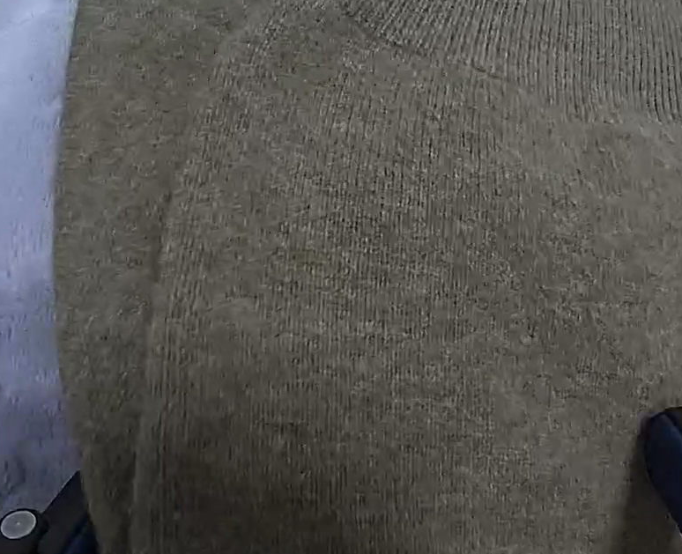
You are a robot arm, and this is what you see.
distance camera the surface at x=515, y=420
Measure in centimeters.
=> approx. 9 cm
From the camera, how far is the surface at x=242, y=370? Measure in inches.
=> approx. 3 in
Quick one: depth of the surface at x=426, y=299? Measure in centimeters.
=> approx. 9 cm
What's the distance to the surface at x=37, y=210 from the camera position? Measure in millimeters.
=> approx. 97 mm
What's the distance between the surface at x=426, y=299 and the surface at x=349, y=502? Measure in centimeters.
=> approx. 4 cm
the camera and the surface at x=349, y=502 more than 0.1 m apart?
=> no
